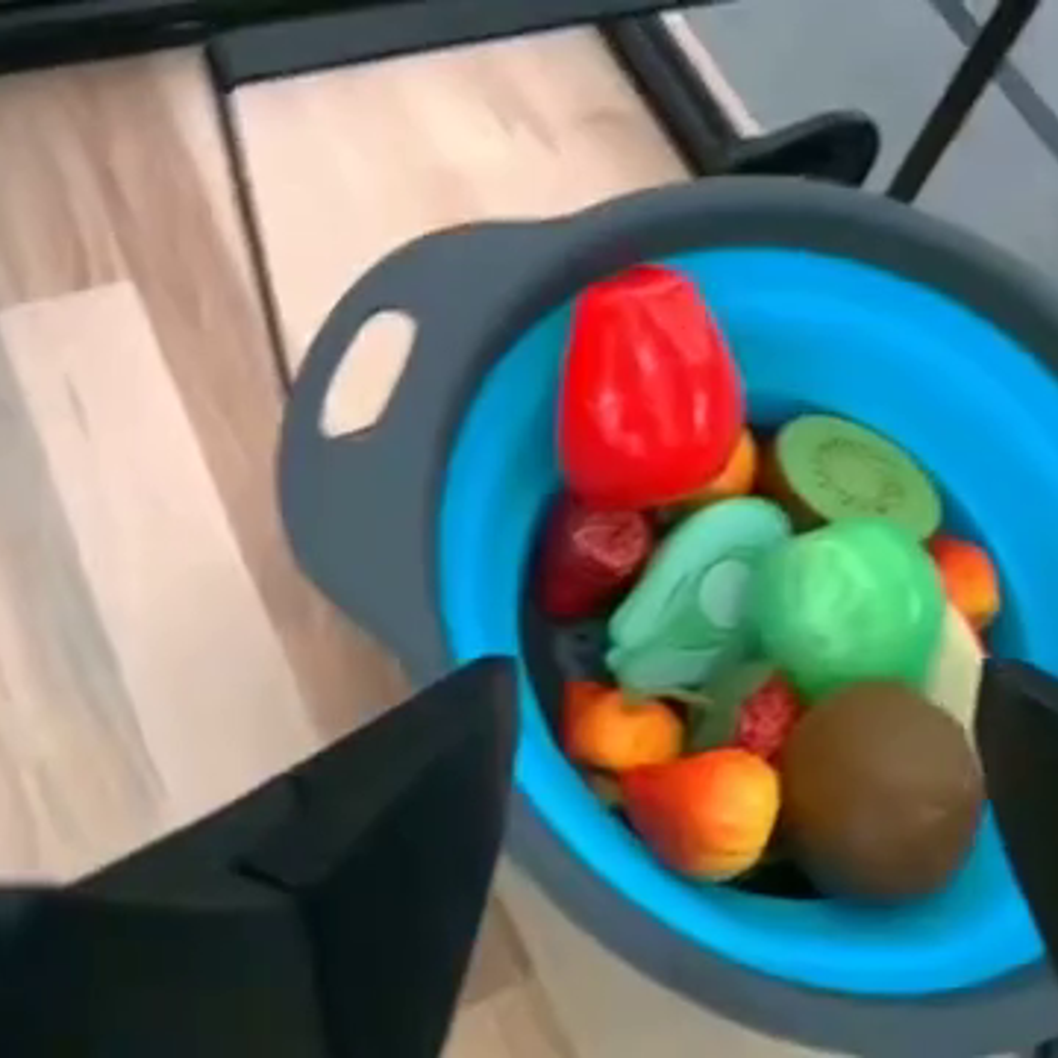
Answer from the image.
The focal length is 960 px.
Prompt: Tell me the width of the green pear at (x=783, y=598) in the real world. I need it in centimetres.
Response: About 4.7 centimetres

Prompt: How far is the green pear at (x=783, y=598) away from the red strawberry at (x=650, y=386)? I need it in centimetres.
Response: About 6.0 centimetres

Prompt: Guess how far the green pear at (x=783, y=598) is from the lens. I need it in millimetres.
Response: About 234 millimetres

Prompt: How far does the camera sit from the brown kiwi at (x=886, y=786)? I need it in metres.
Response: About 0.207 metres

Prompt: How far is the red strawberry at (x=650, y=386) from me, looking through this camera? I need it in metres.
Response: About 0.226 metres

